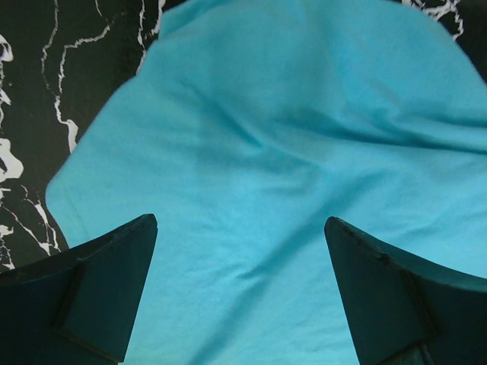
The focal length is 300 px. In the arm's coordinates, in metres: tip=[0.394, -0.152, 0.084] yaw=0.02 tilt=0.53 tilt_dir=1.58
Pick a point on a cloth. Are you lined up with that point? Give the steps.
Cloth: pixel (271, 117)
Going straight down, the gripper lands at: (241, 179)
Offset right in the picture ≈ 0.020 m
Offset up in the picture ≈ 0.045 m
Picture right, in the arm's axes = (cos(yaw), sin(yaw)) = (cos(0.02), sin(0.02)) = (1.000, 0.020)
Picture up, in the arm's axes = (-sin(yaw), cos(yaw)) = (-0.020, 1.000)
Move = offset right · picture right + offset up · picture up = 0.020 · (1.000, 0.020) + 0.045 · (-0.020, 1.000) = (0.019, 0.045) m
New position = tip + move = (0.394, -0.152) + (0.019, 0.045) = (0.413, -0.107) m
Distance to move = √(0.019² + 0.045²) = 0.049 m
Lined up (within 0.02 m)? 0.049 ≥ 0.02, so no
